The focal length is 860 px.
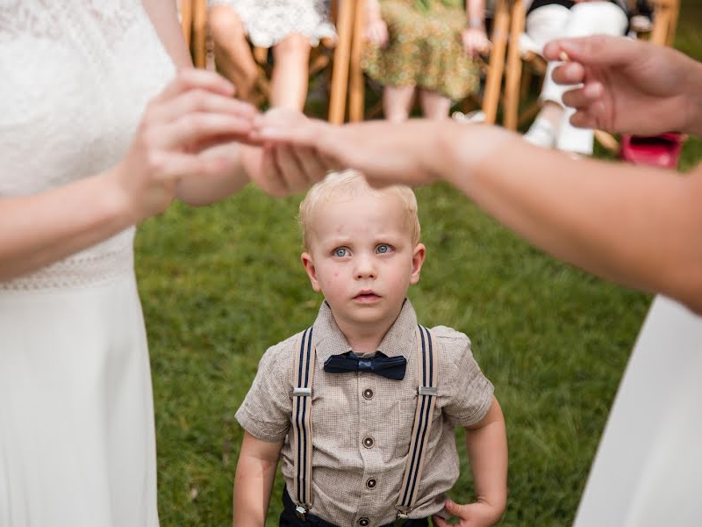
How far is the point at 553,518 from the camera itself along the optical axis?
9.72 ft

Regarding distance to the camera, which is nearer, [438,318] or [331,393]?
[331,393]

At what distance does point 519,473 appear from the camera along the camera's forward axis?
3106 millimetres

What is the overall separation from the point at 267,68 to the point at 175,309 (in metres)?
3.02

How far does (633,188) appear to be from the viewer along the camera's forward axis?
42.9 inches

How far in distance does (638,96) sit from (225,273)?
2976 mm

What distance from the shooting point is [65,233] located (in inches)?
51.6

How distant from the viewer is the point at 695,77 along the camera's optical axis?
1.73 m

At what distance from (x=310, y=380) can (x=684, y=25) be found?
1143 cm

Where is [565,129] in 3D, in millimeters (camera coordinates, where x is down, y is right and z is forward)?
(-928, 1487, 5981)

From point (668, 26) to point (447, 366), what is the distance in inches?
198

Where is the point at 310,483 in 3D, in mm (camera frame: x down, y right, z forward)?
(524, -97, 2061)

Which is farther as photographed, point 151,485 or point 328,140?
point 151,485

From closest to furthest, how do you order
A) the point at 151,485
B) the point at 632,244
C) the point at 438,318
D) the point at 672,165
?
the point at 632,244, the point at 151,485, the point at 438,318, the point at 672,165

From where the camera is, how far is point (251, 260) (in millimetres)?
4628

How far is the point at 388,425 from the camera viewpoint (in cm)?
202

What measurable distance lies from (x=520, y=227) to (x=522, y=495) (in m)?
2.07

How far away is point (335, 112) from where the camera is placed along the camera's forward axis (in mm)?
6231

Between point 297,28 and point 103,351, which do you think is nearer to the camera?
point 103,351

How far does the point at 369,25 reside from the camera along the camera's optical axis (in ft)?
19.8

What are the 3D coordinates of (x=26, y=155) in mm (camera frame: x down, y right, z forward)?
(-175, -529, 1411)

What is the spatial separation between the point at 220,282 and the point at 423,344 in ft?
8.01

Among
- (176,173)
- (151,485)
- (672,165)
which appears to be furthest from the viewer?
(672,165)
